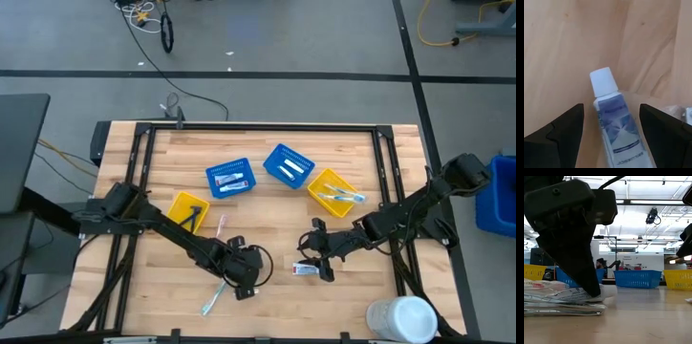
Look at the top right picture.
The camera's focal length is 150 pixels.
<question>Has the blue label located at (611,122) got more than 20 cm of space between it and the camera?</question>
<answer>No</answer>
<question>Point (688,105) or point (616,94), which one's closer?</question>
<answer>Point (616,94)</answer>
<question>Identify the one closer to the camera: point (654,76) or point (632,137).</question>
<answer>Point (632,137)</answer>
